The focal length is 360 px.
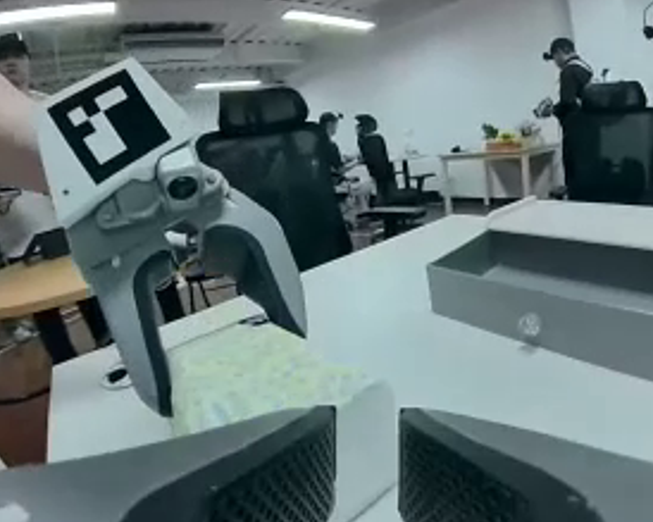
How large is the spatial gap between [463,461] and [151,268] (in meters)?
0.193

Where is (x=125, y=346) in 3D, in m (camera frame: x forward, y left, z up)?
(0.190, 0.113, -0.049)

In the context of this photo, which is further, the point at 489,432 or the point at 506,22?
the point at 506,22

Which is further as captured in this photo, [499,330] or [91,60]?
[91,60]

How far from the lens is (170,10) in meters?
3.234

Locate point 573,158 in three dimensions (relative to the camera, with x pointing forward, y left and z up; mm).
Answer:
(1762, -1429, 589)

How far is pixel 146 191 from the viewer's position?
7.75 inches

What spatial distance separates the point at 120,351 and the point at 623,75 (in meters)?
4.160

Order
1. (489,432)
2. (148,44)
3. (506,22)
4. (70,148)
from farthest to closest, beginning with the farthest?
1. (148,44)
2. (506,22)
3. (70,148)
4. (489,432)

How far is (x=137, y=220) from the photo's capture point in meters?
0.198

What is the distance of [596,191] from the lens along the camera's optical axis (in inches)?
66.25

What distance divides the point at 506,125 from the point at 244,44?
3726 mm

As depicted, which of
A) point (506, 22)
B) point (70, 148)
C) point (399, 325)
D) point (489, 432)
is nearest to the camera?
point (489, 432)

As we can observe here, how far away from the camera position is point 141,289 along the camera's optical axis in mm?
201

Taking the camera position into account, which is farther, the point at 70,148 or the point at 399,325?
the point at 399,325

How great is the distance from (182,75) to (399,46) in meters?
2.996

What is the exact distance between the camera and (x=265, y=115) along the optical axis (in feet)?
3.973

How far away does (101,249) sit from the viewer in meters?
0.194

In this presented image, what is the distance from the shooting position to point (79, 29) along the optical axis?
10.482 ft

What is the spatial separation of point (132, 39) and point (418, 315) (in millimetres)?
4831

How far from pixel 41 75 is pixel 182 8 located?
223.2 cm

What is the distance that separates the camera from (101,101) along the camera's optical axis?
17.3 centimetres

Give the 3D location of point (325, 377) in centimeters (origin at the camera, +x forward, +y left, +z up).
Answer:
(17.3, 0.1, -5.7)
